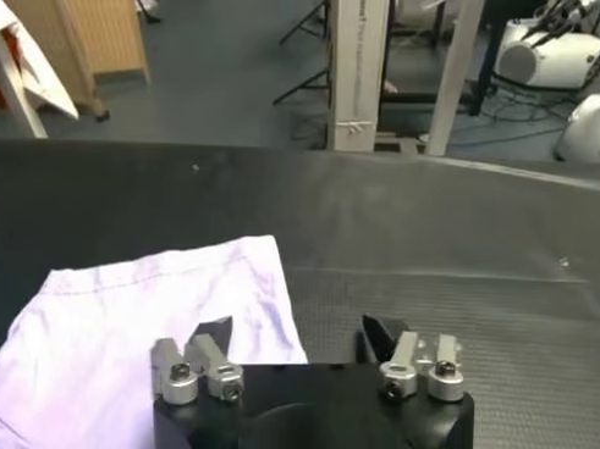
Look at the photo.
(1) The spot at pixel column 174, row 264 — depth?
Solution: The depth is 26.4 centimetres.
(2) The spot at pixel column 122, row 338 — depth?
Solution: The depth is 22.2 centimetres.
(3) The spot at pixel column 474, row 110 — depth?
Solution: The depth is 206.0 centimetres.
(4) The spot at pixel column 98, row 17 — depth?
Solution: The depth is 213.4 centimetres.
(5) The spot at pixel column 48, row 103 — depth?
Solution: The depth is 100.2 centimetres.
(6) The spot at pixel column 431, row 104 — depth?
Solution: The depth is 218.8 centimetres.
